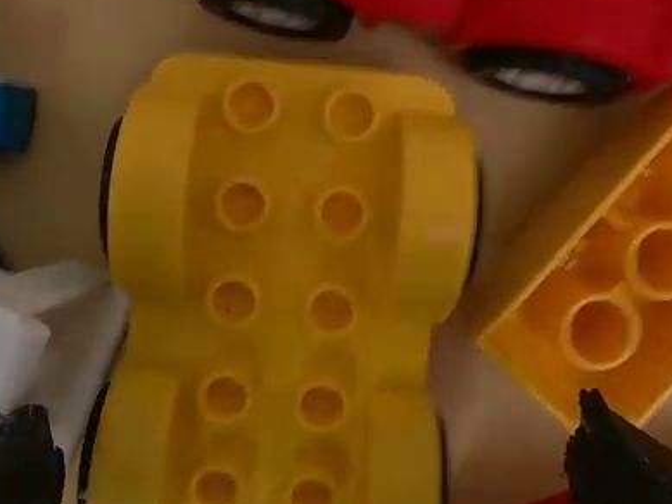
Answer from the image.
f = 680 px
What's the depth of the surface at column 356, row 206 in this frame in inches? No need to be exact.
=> 4
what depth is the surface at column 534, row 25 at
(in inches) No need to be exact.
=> 4
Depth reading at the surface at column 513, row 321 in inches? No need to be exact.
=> 5
